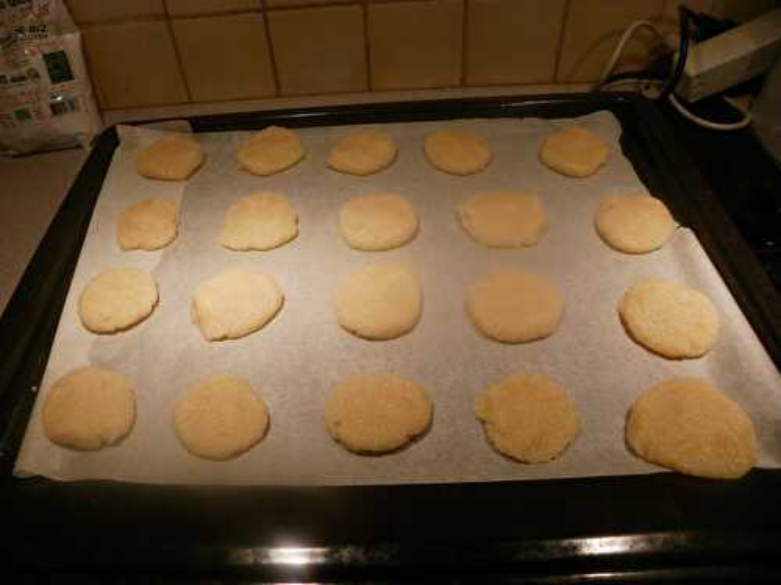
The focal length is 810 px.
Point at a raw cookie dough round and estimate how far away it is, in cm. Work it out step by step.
Location: (692, 429)
Edge pixels: (631, 409), (755, 451)
Size in the image = √((755 − 631)² + (451 − 409)²) = 131 px
Actual size ≈ 6.7 cm
Depth = focal length × actual size / size in the image = 810 × 6.7 / 131 = 41.4 cm
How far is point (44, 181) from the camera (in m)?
0.583
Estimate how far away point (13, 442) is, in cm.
42.6
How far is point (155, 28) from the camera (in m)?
0.578
